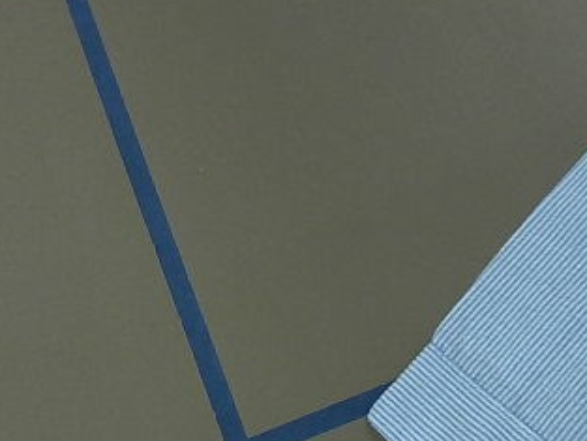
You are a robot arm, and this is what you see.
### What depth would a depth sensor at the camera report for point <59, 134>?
42.6 cm

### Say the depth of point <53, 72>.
43.6 cm

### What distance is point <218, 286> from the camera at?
39.6 cm

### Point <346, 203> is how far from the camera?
40.1 cm

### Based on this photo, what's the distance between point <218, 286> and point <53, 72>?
13.4 cm

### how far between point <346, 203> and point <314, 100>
5.3 cm

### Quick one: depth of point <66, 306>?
40.1 cm

